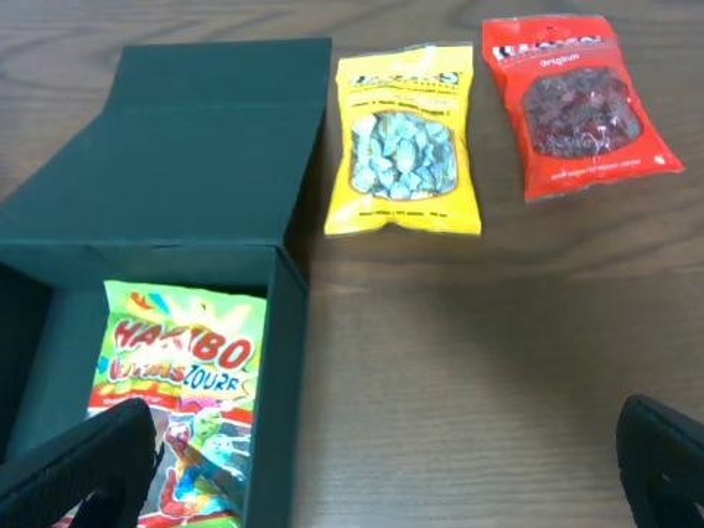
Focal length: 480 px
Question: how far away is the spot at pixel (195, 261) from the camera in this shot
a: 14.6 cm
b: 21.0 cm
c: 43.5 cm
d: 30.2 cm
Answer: d

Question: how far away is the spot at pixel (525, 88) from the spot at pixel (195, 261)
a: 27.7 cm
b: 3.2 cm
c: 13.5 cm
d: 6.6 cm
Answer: a

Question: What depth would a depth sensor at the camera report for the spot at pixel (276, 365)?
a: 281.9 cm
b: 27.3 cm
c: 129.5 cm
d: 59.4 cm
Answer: b

